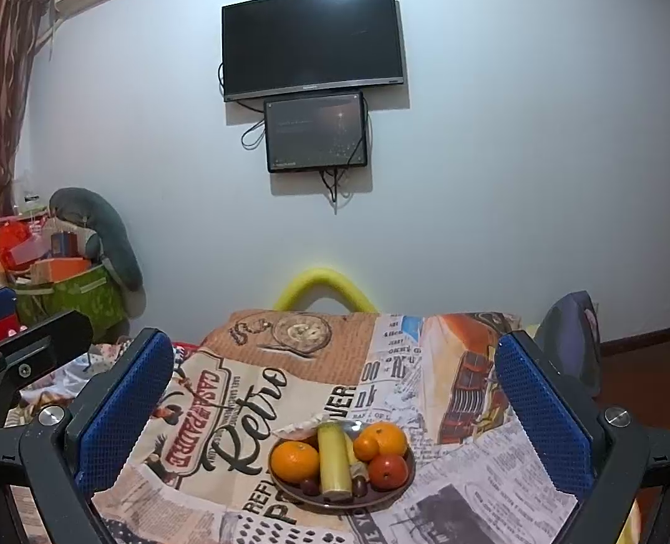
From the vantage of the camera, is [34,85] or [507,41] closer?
[507,41]

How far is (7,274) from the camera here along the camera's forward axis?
1313mm

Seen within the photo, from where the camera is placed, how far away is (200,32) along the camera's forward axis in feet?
4.58

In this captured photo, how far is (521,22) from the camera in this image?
122.9cm

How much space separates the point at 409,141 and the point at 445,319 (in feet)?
2.84

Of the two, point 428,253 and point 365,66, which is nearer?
point 365,66

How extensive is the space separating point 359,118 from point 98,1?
161.3cm

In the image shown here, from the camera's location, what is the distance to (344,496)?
0.41 metres

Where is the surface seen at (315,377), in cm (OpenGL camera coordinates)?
(-3.6, -20.3, -72.1)

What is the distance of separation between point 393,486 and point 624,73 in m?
1.87

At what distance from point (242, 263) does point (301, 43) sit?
0.95m

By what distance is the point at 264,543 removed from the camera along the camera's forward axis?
354 millimetres

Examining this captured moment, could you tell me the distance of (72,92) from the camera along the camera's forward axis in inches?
60.23

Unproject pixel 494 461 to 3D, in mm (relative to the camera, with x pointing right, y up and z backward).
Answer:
(213, -263, -447)

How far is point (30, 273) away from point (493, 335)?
174.7 cm

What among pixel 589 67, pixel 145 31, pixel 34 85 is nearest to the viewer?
pixel 589 67

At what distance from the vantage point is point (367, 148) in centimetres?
145.6

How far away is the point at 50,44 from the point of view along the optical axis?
1473mm

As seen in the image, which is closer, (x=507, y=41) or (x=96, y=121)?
(x=507, y=41)

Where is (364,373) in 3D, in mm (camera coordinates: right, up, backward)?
(56, -194, -720)

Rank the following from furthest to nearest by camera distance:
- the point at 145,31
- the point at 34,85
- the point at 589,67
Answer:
the point at 34,85
the point at 145,31
the point at 589,67

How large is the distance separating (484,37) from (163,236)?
1.66m

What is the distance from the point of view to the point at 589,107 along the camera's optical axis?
50.72 inches
